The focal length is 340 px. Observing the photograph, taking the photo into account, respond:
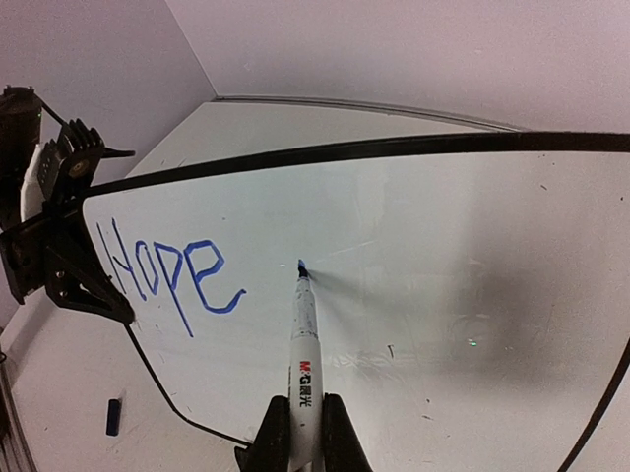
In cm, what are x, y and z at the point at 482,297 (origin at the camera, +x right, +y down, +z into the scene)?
(6.5, 2.2, 11.3)

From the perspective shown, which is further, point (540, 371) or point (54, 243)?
point (54, 243)

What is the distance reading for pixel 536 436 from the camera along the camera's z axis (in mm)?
131

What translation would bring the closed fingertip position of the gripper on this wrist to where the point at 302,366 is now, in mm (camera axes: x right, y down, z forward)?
(-4, -13, 2)

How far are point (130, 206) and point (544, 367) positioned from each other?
213 millimetres

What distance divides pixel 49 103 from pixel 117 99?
0.150 meters

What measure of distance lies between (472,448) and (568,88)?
1.374ft

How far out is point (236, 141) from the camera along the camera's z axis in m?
0.566

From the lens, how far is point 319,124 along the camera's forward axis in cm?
51.4

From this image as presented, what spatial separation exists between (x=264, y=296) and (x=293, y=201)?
0.164 ft

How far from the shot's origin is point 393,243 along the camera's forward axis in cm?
11.6

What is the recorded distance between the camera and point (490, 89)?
1.279 ft

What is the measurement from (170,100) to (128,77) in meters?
0.121

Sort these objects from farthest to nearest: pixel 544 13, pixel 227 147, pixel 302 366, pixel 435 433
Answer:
pixel 227 147, pixel 544 13, pixel 435 433, pixel 302 366

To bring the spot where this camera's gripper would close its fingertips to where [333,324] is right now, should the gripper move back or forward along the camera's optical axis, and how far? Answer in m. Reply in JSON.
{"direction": "forward", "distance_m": 0.048}

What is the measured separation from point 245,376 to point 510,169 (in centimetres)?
16.9

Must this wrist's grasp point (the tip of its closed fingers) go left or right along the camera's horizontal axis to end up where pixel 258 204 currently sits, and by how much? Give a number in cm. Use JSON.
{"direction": "left", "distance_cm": 2.1}

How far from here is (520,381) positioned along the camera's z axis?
4.80 inches

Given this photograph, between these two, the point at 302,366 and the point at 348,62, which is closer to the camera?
the point at 302,366

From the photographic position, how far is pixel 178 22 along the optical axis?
624 millimetres

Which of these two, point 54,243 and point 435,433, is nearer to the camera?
point 435,433

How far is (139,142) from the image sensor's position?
66.9 centimetres

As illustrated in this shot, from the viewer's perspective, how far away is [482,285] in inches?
4.35

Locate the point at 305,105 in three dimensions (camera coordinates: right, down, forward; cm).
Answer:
(-0.4, -24.7, 60.5)

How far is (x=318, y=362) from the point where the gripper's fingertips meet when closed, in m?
0.014

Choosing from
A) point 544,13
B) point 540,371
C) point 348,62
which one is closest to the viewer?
point 540,371

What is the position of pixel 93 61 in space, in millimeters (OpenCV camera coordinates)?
(-429, -352, 521)
